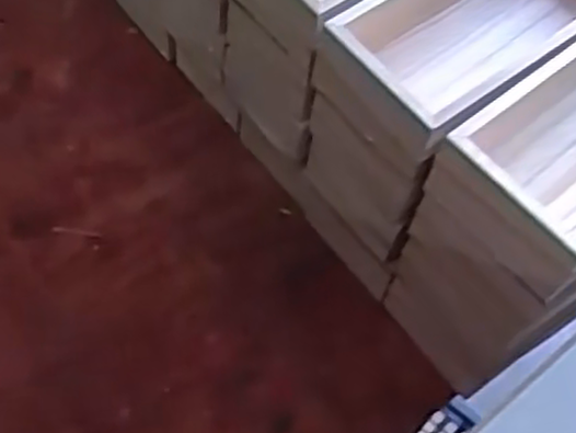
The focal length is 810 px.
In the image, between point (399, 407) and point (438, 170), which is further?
point (399, 407)

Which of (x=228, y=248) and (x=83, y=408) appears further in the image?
(x=228, y=248)

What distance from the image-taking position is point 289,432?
638 mm

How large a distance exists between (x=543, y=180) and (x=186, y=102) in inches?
14.42

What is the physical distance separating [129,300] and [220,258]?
85mm

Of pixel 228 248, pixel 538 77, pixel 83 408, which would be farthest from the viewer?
pixel 228 248

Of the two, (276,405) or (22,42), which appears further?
(22,42)

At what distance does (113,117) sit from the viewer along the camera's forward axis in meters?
0.760

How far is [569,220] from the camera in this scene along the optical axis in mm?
523

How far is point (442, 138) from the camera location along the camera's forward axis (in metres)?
0.487

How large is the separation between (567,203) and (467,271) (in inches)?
3.03

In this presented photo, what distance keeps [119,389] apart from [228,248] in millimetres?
149

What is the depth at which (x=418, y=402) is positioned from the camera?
0.642m

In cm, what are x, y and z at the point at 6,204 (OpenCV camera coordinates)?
(-24.9, -1.1, 70.0)

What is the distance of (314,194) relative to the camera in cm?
68.4

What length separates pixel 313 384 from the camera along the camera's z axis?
0.653 metres

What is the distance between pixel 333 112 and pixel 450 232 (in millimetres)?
116

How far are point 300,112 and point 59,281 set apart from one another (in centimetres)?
24.9

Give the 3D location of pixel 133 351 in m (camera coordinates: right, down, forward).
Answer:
(-0.126, 0.109, 0.657)

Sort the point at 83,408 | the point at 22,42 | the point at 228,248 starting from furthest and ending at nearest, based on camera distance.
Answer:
1. the point at 22,42
2. the point at 228,248
3. the point at 83,408

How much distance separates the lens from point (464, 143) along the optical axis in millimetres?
478

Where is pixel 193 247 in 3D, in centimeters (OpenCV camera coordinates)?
(-8.3, 2.6, 70.2)

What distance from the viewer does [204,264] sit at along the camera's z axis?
69.3 centimetres
